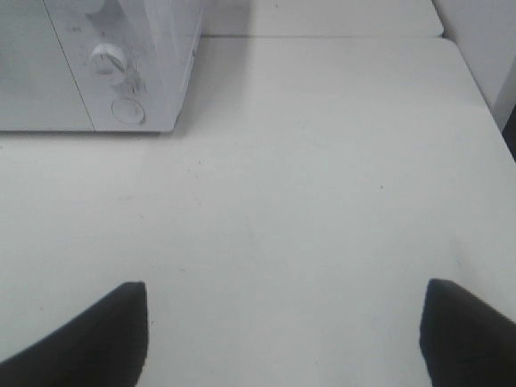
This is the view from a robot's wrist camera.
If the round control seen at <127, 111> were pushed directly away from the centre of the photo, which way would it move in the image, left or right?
left

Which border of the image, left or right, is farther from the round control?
right

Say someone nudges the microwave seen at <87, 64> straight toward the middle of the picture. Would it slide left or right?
right

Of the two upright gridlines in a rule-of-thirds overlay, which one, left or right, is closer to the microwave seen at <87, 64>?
left

